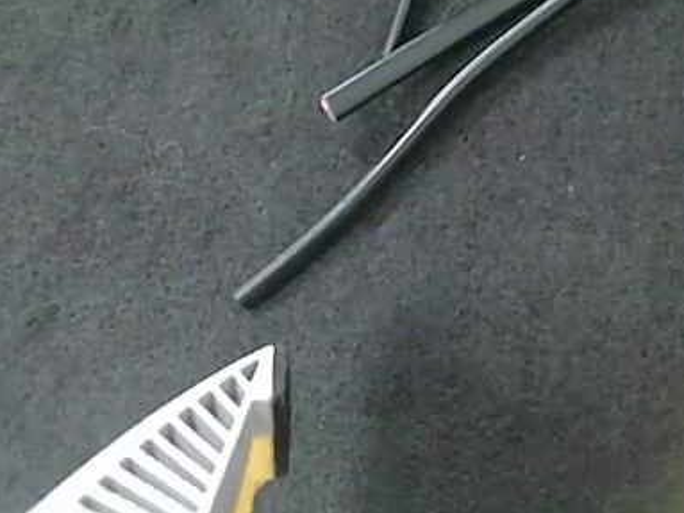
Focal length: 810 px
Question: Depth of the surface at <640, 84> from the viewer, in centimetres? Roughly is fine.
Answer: It's 15 centimetres away.

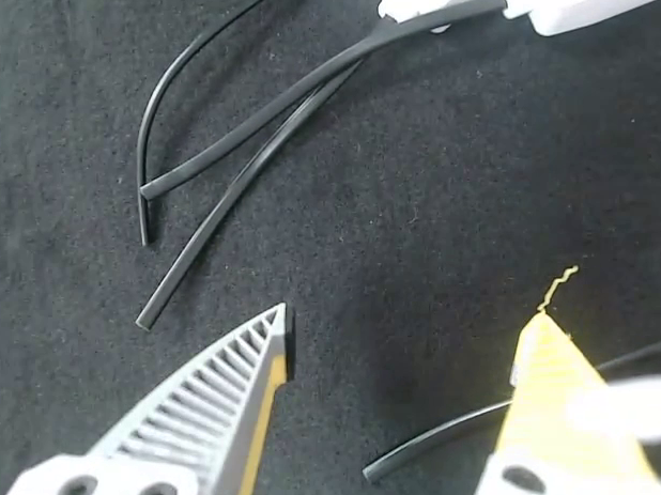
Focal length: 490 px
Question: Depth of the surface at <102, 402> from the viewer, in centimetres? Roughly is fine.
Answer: It's 17 centimetres away.

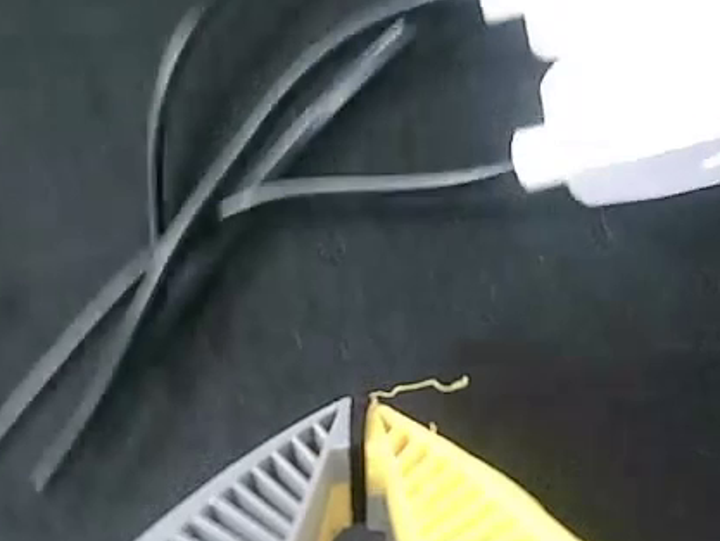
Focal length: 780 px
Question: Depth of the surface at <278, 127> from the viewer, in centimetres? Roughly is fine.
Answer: It's 18 centimetres away.

